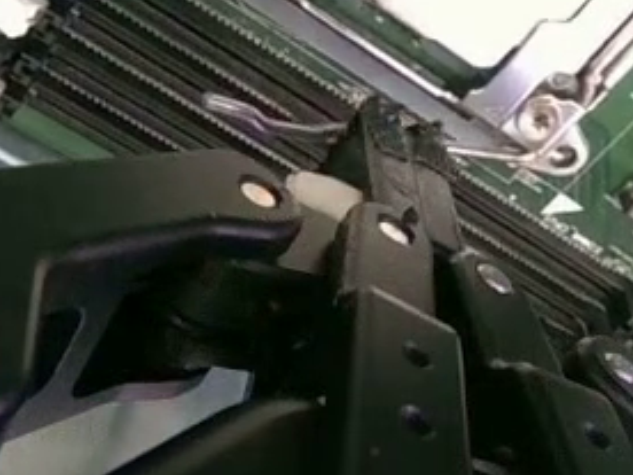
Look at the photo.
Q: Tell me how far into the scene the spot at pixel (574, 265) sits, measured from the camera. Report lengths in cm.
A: I'd say 20.1 centimetres.
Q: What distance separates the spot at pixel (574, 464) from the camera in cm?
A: Its depth is about 8.6 centimetres.
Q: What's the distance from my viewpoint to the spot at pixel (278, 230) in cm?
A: It's 10.9 centimetres away.
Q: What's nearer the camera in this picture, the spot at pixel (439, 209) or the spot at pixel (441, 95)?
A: That's the spot at pixel (439, 209).
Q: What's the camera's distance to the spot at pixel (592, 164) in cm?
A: Depth: 18.8 centimetres.
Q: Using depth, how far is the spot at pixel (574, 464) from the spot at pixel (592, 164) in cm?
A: Around 11.2 centimetres.
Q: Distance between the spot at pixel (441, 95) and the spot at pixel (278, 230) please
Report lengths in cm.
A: Best guess: 7.6 centimetres.
